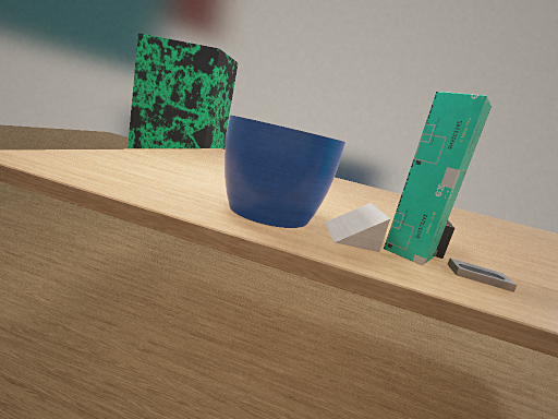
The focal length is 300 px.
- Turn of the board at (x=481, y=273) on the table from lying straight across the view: 14°
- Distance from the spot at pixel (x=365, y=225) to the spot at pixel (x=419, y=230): 8 centimetres
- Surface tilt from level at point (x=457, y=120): 90°
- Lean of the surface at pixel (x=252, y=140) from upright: 2°
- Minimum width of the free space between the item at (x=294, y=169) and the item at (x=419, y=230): 11 centimetres
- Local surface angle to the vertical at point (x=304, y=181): 8°
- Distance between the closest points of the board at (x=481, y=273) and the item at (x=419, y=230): 2 centimetres
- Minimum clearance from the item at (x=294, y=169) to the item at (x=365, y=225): 3 centimetres
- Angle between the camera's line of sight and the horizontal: 14°
